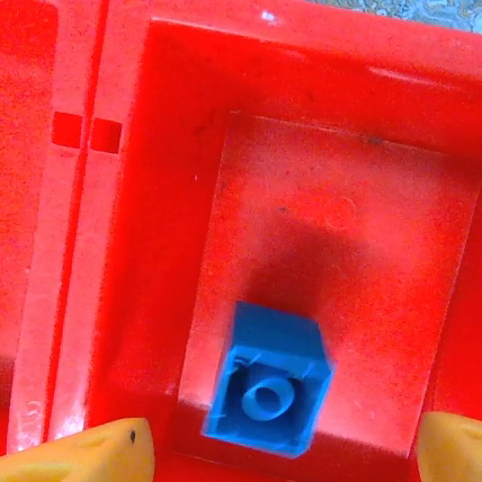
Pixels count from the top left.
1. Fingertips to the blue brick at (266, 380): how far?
4.1 cm.
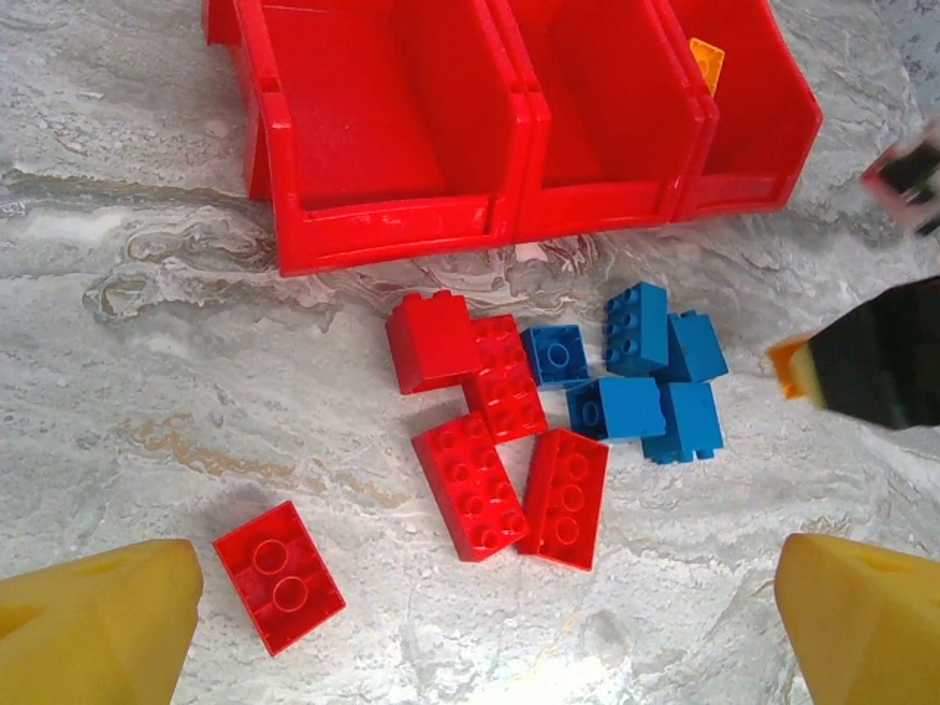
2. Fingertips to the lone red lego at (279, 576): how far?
16.0 cm.
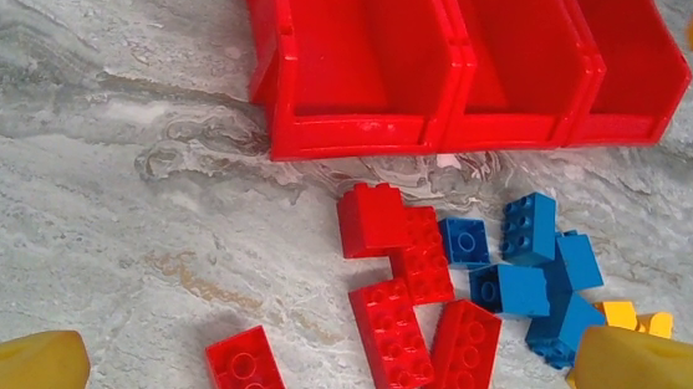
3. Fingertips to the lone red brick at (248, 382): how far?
17.9 cm.
